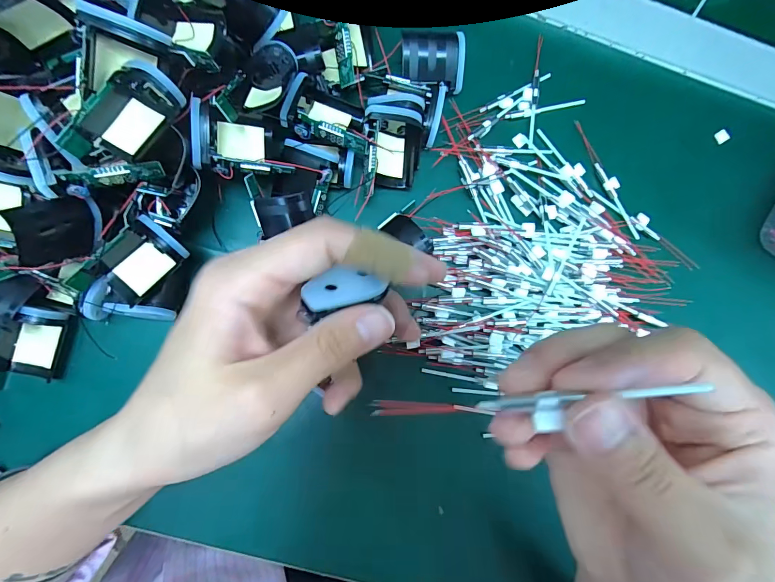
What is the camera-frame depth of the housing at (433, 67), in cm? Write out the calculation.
Opposite edges: (401, 62), (464, 62)
True span parallel to the image plane ≈ 4.2 cm
Span in pixels = 464 − 401 = 63 px
Focal length ≈ 370 px
Depth = focal length × true span ÷ span in pixels = 370 × 4.2 ÷ 63 = 24.7 cm
